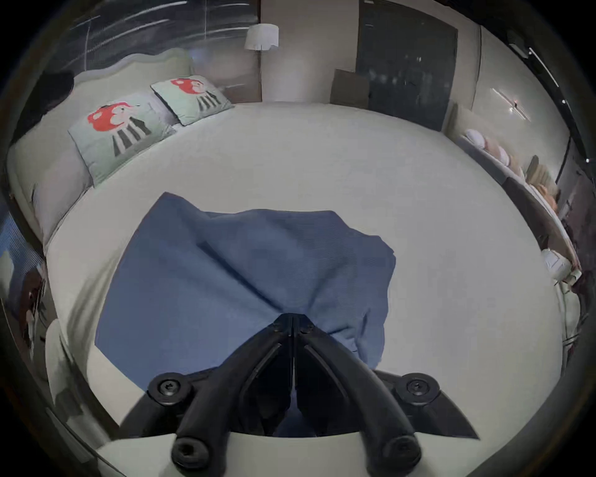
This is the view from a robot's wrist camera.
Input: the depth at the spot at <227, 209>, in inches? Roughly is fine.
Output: 8in
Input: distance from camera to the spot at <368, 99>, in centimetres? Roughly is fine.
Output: 126cm
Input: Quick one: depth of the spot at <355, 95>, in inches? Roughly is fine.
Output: 50in
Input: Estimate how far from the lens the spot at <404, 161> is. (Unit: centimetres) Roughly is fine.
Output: 33cm
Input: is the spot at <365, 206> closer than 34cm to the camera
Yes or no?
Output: yes
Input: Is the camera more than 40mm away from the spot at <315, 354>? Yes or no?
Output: yes
